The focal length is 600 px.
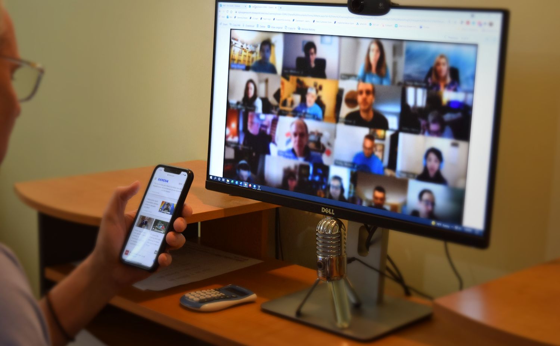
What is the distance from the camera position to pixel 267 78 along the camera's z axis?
3.16ft

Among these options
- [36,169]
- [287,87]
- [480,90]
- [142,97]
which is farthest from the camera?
[36,169]

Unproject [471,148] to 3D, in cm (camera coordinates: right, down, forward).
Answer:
(24, -3, 76)

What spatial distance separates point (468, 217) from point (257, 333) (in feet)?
1.08

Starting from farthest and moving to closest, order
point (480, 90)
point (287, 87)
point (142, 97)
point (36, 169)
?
point (36, 169) > point (142, 97) > point (287, 87) > point (480, 90)

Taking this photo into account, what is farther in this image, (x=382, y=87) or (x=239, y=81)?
(x=239, y=81)

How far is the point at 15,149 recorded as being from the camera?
2303mm

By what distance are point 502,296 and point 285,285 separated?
0.40 metres

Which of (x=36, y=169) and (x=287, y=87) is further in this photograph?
(x=36, y=169)

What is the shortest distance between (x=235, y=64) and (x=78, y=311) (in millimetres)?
476

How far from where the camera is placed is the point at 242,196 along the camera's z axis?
1.02 metres

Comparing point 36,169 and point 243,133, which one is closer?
point 243,133

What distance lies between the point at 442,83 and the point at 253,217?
21.1 inches

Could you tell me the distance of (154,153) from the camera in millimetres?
1663

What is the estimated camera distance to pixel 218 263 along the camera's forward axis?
115cm

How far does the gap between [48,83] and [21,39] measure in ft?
0.72

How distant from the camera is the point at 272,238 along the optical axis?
4.16ft

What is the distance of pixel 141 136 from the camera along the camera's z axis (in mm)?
1707

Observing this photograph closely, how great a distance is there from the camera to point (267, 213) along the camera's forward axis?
120cm

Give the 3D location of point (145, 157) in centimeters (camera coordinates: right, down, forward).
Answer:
(-38, -4, 171)

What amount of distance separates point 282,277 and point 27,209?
1506mm

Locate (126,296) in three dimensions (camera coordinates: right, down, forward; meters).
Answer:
(-0.25, 0.20, 0.99)

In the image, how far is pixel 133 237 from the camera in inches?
39.4
